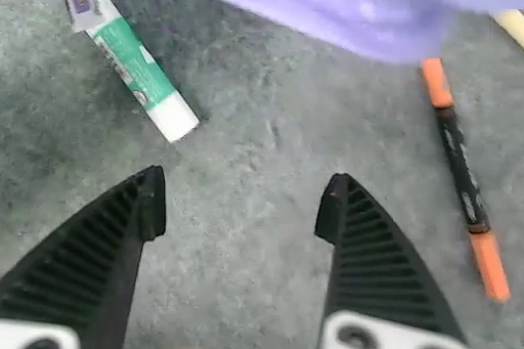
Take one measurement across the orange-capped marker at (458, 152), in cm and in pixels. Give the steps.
True span ~ 13.8 cm
Opposite edges: (432, 58), (500, 302)
Apparent span = sqrt((500 - 432)**2 + (302 - 58)**2) = 253 px
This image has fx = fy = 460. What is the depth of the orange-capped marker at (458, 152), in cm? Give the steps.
Depth = focal length * true span / apparent span = 460 * 13.8 / 253 = 25.1 cm
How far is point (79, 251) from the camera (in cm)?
9.3
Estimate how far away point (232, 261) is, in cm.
26.1
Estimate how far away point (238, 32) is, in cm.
24.6
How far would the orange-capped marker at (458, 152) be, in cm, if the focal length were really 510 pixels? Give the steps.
Depth = focal length * true span / apparent span = 510 * 13.8 / 253 = 27.8 cm
